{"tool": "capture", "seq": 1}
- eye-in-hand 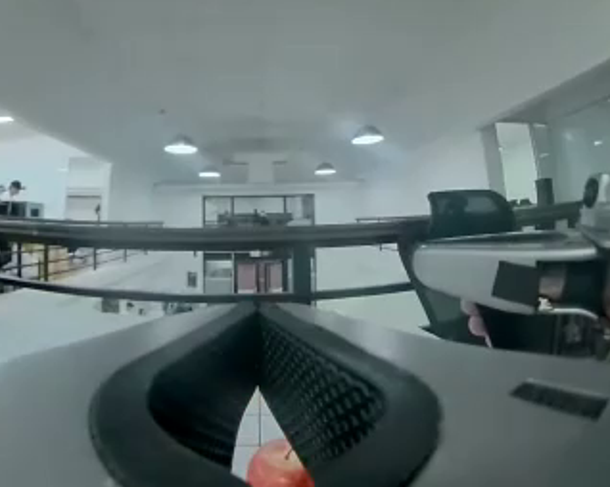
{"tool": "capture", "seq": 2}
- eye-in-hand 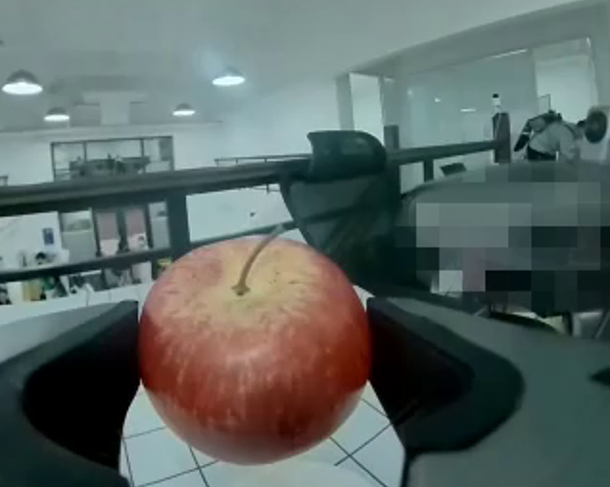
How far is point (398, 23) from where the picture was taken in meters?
~2.69 meters
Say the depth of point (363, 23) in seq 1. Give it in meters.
~2.91 meters
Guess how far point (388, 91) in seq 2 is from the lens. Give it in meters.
~4.51 meters
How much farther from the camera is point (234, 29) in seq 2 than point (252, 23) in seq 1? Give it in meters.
1.05 meters
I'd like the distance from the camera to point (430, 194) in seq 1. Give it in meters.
~0.93 meters
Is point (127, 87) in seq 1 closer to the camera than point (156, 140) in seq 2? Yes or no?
yes
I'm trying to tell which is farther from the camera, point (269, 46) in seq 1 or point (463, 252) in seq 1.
point (269, 46) in seq 1
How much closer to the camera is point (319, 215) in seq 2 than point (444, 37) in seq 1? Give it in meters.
2.25 meters
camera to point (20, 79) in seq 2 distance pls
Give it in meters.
~1.99 meters
